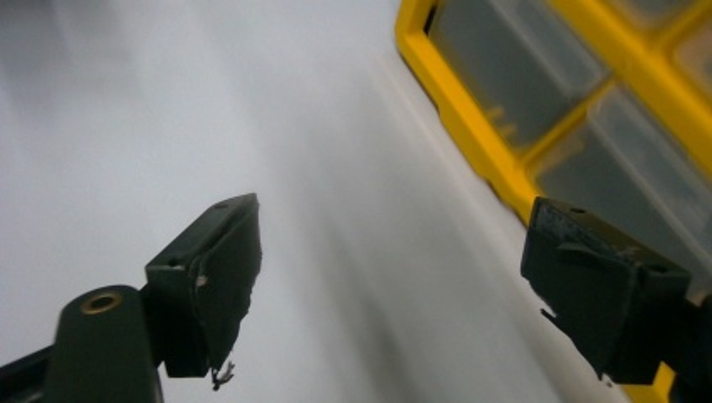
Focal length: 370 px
Behind pixel (88, 158), at a greater camera distance, sits pixel (101, 32), by 0.038 m.
In camera coordinates, pixel (319, 202) has a depth of 0.230 m.
The photo places pixel (269, 299) at a depth of 0.204 m.
Straight-line distance, pixel (368, 131) to pixel (269, 299): 0.129 m.
The photo places pixel (585, 20) at a depth of 0.154 m.
Measured point to point, pixel (407, 155) and pixel (319, 202) are 0.070 m apart.
The depth of pixel (368, 131) is 0.255 m.
